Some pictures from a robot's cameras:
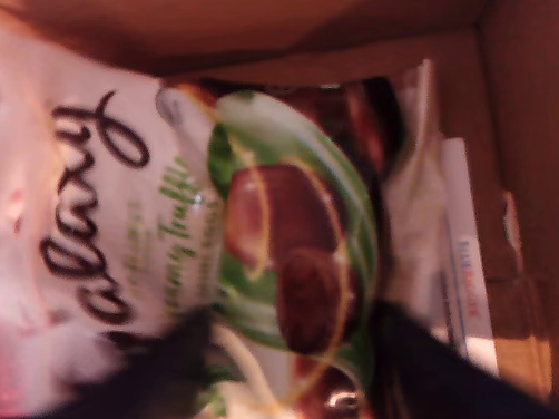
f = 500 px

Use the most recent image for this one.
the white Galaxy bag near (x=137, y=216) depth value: 11.2 centimeters
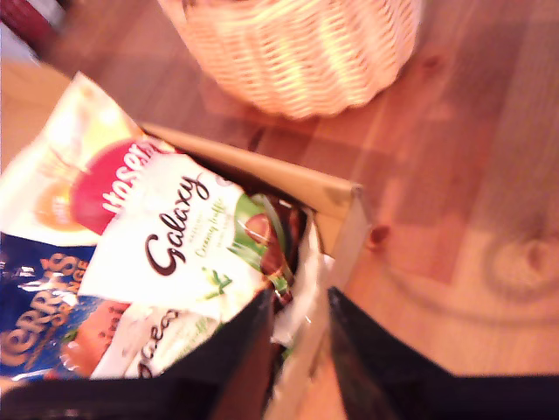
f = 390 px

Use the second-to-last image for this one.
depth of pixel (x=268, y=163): 11.4 centimeters
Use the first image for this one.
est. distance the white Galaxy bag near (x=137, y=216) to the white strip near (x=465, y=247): 8.9 centimeters
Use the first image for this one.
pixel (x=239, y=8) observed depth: 13.2 centimeters
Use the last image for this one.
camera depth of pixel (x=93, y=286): 22.6 centimeters
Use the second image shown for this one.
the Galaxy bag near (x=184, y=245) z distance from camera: 24.9 centimeters
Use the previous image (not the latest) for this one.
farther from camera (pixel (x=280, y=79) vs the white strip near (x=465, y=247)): pixel (x=280, y=79)
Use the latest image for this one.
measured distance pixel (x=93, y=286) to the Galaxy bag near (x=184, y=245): 5.5 centimeters
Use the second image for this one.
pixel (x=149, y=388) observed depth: 5.7 centimeters
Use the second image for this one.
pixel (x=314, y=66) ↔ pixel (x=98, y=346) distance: 23.5 centimeters
